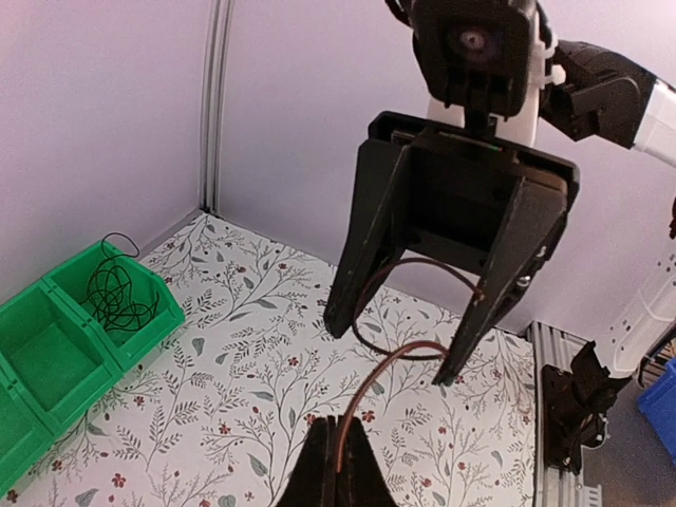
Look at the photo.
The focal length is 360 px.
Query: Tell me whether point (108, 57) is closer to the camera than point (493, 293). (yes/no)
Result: no
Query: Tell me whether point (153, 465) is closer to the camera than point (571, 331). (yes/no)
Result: yes
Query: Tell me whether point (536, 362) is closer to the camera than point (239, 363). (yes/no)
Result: no
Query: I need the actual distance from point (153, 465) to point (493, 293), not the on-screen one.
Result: They're about 39.5 cm apart.
